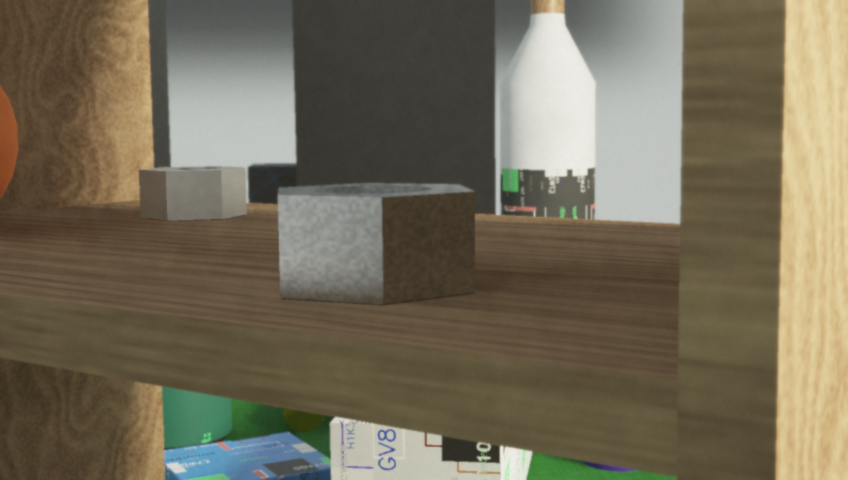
Which sits in front relative to the camera, the nut at 192,193 or point 133,182?
nut at 192,193

How far is point 325,460 from where the picture was taken in m? Leave out the unit.
0.613

I need the actual distance from point 320,444 to the nut at 192,193, not the on-screen one. Report lengths in m. Leave out the unit.
0.369

From where this photo was taken, how far away is point 823,349 in m? Leave out the unit.
0.164

